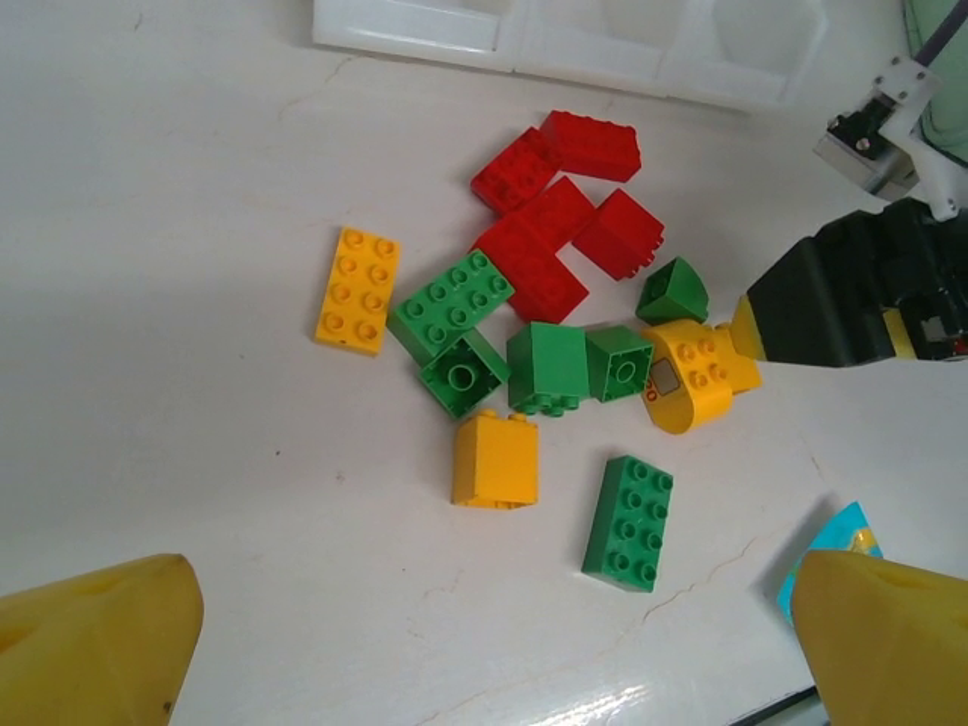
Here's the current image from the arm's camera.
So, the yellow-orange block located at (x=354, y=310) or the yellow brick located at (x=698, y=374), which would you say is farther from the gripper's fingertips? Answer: the yellow brick
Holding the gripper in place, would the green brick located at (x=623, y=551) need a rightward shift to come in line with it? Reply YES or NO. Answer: NO
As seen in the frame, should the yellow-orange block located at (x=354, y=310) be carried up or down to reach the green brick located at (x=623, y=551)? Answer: down
